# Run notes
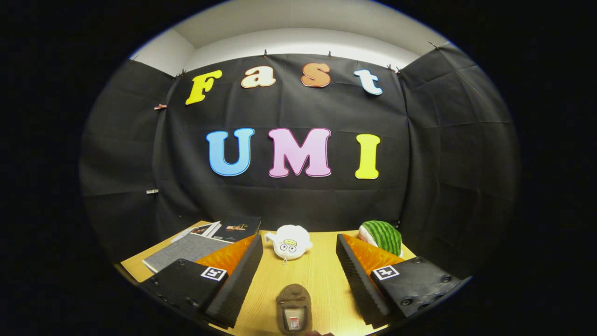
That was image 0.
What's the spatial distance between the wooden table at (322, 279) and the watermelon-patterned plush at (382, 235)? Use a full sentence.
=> The straight-line distance between the wooden table at (322, 279) and the watermelon-patterned plush at (382, 235) is 27.5 cm.
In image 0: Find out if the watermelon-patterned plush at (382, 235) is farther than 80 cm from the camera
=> nope
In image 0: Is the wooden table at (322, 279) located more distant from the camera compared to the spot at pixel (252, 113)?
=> nope
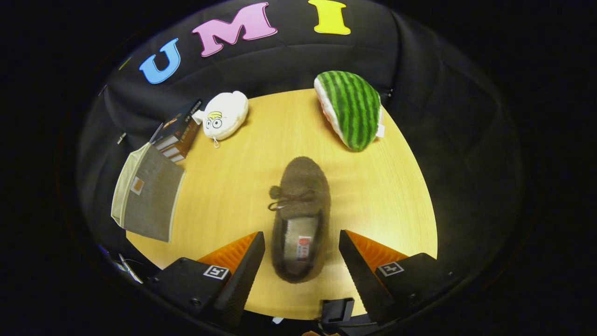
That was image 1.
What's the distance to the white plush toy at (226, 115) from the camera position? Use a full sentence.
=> In this image, the depth of the white plush toy at (226, 115) is roughly 37.6 cm.
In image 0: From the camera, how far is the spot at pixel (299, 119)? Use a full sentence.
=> The spot at pixel (299, 119) has a depth from the camera of 83.4 cm.
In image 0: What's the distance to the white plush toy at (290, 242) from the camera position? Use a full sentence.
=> The camera is separated from the white plush toy at (290, 242) by 50.9 cm.
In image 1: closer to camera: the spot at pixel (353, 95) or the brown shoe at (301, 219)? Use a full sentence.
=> Between the spot at pixel (353, 95) and the brown shoe at (301, 219), the one that comes first in depth is the brown shoe at (301, 219).
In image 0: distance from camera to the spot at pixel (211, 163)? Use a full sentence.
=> The camera depth at the spot at pixel (211, 163) is 84.0 cm.
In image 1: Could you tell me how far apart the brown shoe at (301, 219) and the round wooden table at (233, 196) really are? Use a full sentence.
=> The vector from the brown shoe at (301, 219) to the round wooden table at (233, 196) has a length of 20.2 cm.
